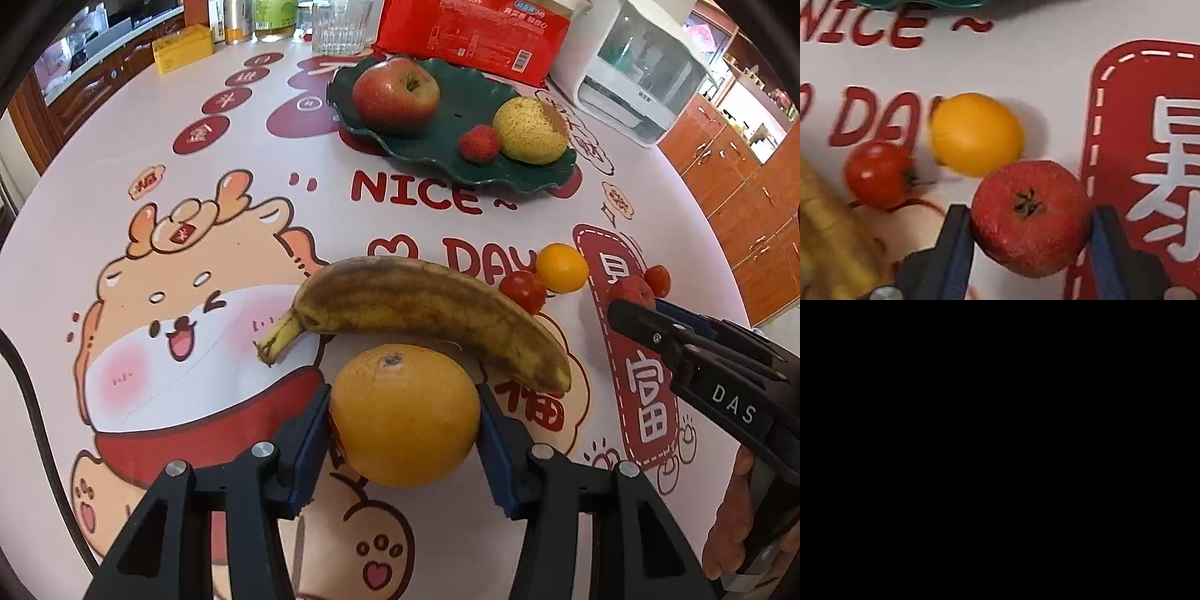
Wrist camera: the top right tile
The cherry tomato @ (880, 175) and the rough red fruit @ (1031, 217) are 3 inches apart.
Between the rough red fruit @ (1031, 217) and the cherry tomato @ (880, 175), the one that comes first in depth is the rough red fruit.
